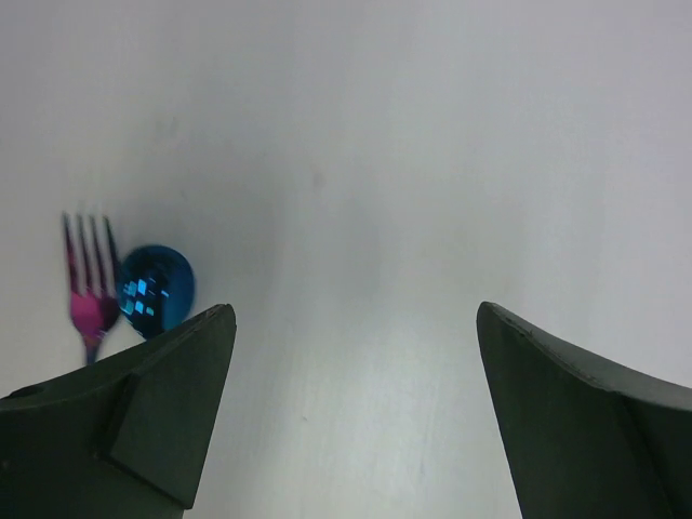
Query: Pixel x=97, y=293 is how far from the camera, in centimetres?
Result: approx. 22.4 cm
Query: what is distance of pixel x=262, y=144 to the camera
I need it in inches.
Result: approx. 9.9 in
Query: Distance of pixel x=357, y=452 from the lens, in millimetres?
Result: approx. 257 mm
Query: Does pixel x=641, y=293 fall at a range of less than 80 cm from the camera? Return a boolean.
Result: true
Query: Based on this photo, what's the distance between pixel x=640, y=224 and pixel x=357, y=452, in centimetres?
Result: approx. 27.5 cm
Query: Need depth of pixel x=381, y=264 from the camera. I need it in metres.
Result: approx. 0.268 m
